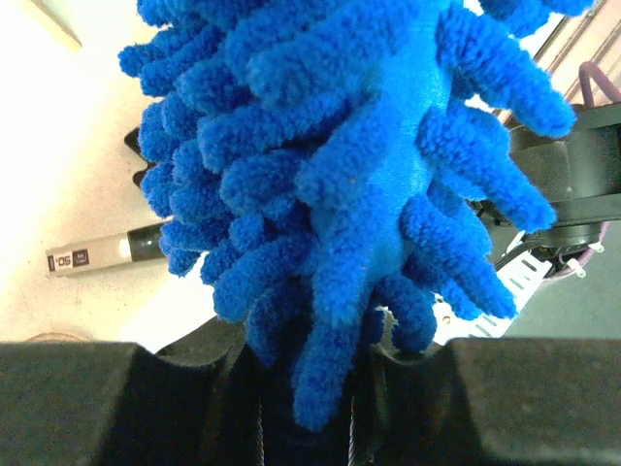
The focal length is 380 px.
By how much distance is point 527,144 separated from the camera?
239 mm

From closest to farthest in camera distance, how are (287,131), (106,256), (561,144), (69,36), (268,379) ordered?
(287,131), (268,379), (561,144), (106,256), (69,36)

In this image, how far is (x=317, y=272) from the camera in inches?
2.85

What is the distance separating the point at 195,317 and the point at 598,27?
47.8cm

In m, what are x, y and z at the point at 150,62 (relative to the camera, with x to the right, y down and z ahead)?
(-0.036, -0.038, 0.086)

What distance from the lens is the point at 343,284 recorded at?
0.227 ft

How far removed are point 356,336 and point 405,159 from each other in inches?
1.40

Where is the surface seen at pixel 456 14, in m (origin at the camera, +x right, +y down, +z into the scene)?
(0.025, -0.038, 0.065)

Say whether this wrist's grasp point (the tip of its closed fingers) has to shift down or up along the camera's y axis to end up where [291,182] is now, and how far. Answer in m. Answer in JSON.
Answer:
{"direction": "up", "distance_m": 0.027}

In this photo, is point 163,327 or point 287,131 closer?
point 287,131

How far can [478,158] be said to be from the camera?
7.2 centimetres

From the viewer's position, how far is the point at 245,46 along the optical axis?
6.4 centimetres

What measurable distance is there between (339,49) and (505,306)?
5.8cm

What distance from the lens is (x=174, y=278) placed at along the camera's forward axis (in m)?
0.351

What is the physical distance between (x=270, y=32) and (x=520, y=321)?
0.382 meters

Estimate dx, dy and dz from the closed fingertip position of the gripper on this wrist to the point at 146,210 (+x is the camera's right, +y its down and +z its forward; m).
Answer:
(-0.150, -0.039, 0.202)

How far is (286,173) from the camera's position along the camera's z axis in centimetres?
7.0

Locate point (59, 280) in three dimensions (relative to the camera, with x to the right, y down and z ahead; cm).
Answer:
(-23.2, 4.4, 34.8)

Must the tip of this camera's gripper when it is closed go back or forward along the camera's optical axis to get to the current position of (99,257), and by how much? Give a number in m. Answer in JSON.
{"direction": "forward", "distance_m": 0.158}

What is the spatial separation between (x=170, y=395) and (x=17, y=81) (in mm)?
429

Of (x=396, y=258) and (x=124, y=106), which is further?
(x=124, y=106)

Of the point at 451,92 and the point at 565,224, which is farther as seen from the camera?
the point at 565,224

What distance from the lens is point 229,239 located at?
87 millimetres

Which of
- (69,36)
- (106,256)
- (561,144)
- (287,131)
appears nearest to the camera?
(287,131)

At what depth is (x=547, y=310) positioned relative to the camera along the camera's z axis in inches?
14.34

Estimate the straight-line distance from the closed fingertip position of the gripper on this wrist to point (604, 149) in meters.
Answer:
0.193

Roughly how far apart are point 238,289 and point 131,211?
12.41 inches
